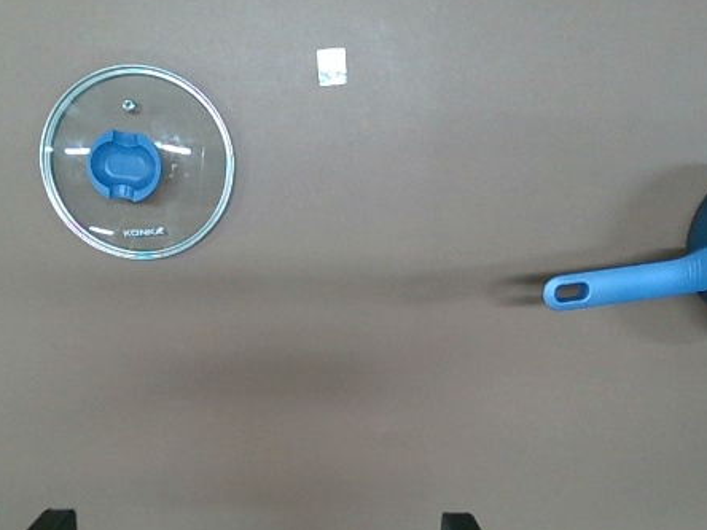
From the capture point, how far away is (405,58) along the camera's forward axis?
55.8 centimetres

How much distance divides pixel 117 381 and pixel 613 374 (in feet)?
1.631

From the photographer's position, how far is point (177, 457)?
1.987 ft

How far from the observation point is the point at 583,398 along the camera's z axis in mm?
641

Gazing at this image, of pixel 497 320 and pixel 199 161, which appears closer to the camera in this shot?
pixel 199 161

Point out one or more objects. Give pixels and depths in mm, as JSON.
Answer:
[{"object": "lid", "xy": [137, 163], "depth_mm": 506}]

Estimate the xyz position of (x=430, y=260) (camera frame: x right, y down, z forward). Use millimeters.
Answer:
(72, -4, 596)

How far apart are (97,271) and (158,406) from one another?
5.77 inches

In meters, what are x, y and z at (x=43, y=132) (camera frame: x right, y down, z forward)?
(-0.276, -0.118, 0.532)

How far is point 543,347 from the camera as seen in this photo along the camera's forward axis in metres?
0.625

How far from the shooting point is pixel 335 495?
24.84 inches

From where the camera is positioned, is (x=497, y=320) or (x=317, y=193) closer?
(x=317, y=193)

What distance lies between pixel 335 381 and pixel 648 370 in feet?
1.041

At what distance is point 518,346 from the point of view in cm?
62.2

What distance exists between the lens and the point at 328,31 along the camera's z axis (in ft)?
1.795

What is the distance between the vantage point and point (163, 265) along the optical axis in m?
0.570

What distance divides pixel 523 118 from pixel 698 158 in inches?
6.79
